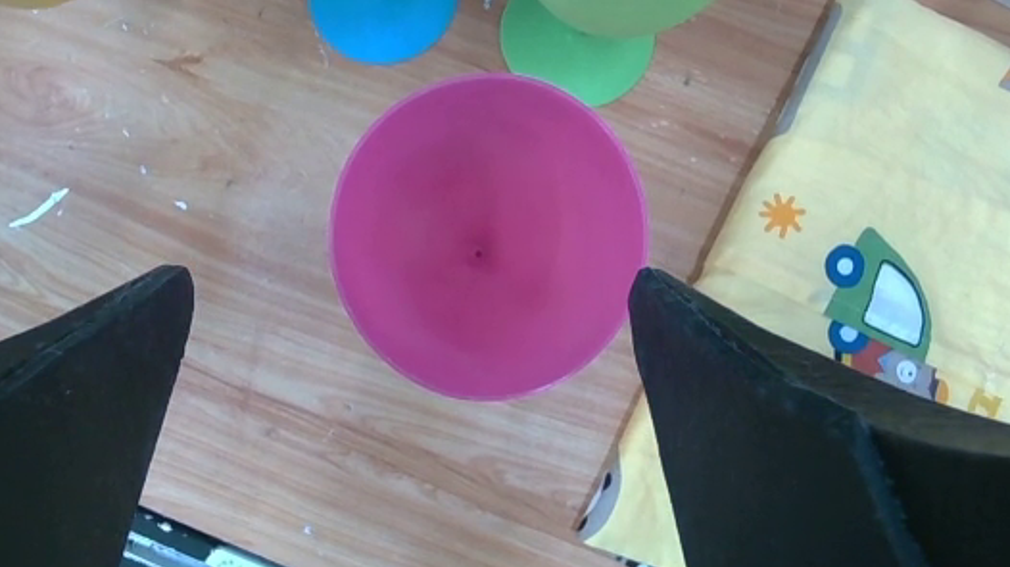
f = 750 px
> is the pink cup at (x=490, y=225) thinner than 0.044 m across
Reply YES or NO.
NO.
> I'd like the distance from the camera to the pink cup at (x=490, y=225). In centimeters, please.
28.8 cm.
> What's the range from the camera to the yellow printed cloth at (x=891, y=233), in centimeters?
33.4 cm.
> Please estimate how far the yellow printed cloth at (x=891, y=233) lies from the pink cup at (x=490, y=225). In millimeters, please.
190 mm.
